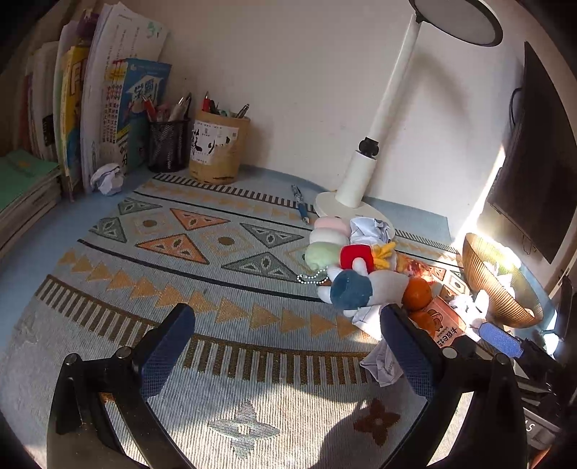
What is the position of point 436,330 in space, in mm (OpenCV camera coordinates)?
(166, 98, 189)

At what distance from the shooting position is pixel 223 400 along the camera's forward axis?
0.114m

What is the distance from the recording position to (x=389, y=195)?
470 millimetres

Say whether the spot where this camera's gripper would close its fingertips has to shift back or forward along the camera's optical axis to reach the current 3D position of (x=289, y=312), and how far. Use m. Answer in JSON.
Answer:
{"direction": "forward", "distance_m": 0.062}

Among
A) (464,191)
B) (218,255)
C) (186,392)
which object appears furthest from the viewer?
(464,191)

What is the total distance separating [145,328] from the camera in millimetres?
135

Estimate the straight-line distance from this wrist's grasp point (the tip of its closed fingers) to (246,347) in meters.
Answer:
0.059

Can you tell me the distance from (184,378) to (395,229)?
441 mm

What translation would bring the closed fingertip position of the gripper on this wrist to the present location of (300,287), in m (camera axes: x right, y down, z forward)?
(0.015, 0.013, 0.091)

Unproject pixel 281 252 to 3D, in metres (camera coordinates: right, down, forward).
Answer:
(-0.006, 0.013, 0.260)

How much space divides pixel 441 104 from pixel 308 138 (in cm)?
33.1

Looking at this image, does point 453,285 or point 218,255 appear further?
point 453,285

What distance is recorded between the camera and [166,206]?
0.272m

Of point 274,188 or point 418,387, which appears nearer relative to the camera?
point 418,387

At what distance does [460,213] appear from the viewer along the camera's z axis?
1.604ft

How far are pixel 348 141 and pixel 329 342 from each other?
0.379 meters

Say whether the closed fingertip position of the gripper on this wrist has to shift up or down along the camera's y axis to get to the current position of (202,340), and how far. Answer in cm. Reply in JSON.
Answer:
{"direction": "down", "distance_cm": 4.0}

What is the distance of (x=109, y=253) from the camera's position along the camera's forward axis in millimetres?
177

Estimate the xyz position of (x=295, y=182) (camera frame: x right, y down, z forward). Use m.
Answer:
(0.021, -0.121, 0.447)

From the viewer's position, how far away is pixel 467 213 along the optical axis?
48.8cm

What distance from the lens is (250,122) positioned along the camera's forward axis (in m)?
0.384

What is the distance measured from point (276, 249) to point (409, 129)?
0.391m

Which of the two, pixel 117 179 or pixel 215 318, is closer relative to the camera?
pixel 215 318

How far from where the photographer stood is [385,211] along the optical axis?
46.1 centimetres

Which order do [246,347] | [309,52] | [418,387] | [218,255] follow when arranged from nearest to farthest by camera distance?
[418,387] < [246,347] < [218,255] < [309,52]

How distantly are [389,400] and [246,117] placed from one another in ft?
1.428

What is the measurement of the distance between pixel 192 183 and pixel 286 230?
185mm
